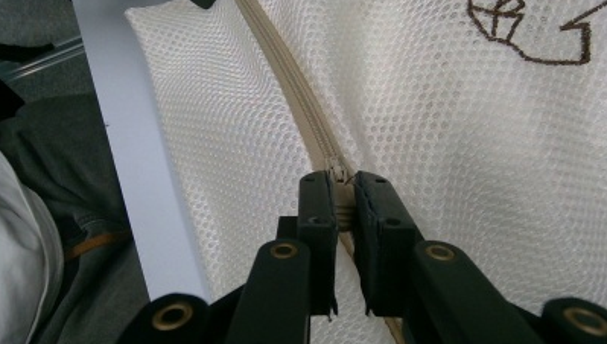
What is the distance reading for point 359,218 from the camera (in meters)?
0.091

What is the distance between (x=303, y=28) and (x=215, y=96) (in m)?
0.060

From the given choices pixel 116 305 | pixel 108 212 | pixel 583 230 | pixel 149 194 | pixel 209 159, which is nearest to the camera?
pixel 583 230

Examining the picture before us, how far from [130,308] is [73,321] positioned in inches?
2.04

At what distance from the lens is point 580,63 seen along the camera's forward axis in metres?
0.121

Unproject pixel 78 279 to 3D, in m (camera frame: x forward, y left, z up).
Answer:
(0.306, 0.208, -0.099)

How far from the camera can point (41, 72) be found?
1.082 metres

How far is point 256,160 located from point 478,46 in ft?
0.358

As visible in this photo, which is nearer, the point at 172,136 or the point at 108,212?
the point at 172,136

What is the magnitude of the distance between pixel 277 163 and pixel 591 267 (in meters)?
0.125

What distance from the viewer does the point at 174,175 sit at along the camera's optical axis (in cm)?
22.5

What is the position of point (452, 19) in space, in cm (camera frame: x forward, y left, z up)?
(14.3, -6.5, 6.7)

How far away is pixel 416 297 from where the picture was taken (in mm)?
67

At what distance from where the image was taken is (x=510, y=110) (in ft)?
0.425

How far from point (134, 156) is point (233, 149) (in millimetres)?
106

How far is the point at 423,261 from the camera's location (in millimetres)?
65

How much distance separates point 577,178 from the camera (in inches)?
4.60

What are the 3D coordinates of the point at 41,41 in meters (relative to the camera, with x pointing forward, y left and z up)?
(1.125, 0.885, 0.440)

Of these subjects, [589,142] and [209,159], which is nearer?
[589,142]

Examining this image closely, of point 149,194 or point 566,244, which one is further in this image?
point 149,194

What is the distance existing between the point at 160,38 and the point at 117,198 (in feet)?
0.678

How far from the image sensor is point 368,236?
7.9cm

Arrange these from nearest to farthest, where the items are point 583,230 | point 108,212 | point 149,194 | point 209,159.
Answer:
point 583,230 < point 209,159 < point 149,194 < point 108,212
